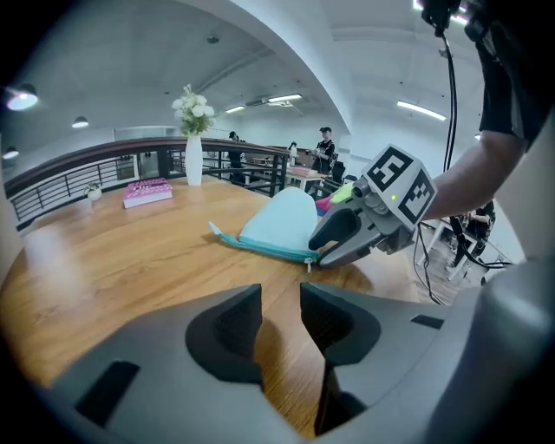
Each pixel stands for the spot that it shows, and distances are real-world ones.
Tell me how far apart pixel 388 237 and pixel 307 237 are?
13.1 cm

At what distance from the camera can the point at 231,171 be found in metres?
1.001

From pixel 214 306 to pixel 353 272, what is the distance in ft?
0.698

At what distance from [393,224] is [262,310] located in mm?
180

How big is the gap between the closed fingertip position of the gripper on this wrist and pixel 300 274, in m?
0.078

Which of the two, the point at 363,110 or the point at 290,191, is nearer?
the point at 290,191

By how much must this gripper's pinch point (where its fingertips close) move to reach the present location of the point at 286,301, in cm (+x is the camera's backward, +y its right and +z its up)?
(-2.9, 0.2, -4.3)

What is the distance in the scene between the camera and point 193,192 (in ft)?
1.407

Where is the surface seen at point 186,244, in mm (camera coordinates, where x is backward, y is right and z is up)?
(-192, -155, -42)

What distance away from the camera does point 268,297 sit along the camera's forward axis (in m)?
0.140

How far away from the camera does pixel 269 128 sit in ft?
15.171

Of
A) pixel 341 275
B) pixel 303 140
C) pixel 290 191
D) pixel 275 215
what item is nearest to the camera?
pixel 341 275

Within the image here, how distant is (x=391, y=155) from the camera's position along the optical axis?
0.122 m

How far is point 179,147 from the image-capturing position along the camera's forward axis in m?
0.603

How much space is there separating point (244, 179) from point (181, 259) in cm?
227.5

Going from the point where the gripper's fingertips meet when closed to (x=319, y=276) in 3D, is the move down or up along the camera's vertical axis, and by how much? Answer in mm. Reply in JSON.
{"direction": "down", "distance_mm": 30}

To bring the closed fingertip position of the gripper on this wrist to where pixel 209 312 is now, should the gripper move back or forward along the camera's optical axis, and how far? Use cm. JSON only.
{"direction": "back", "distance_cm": 5.8}

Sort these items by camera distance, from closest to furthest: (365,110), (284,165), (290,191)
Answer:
1. (290,191)
2. (284,165)
3. (365,110)

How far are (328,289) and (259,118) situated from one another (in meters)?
6.290

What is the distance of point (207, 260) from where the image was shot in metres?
0.174

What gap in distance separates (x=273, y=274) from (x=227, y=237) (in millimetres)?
98

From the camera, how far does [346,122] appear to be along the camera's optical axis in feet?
8.691

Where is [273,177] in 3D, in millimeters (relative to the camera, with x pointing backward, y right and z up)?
(-1627, -55, 550)

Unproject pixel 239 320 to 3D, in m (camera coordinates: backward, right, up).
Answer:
(-0.066, -0.023, -0.061)

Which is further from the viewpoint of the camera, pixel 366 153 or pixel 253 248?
pixel 366 153

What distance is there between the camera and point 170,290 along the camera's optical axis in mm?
117

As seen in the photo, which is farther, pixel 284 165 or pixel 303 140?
pixel 303 140
